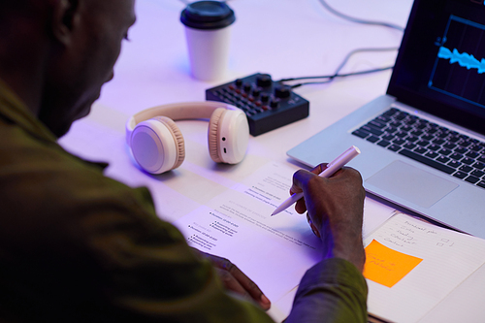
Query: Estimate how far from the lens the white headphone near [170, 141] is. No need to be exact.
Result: roughly 95 cm
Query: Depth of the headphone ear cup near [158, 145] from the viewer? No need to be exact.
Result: roughly 95 cm
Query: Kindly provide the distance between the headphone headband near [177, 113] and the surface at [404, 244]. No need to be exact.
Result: roughly 43 cm
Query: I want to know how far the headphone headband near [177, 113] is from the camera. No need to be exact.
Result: roughly 111 cm
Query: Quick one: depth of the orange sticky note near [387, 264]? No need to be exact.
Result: roughly 84 cm
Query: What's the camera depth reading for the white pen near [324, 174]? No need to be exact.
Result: roughly 90 cm
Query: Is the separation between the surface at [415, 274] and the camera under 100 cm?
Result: yep
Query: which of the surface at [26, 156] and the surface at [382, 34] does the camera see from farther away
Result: the surface at [382, 34]
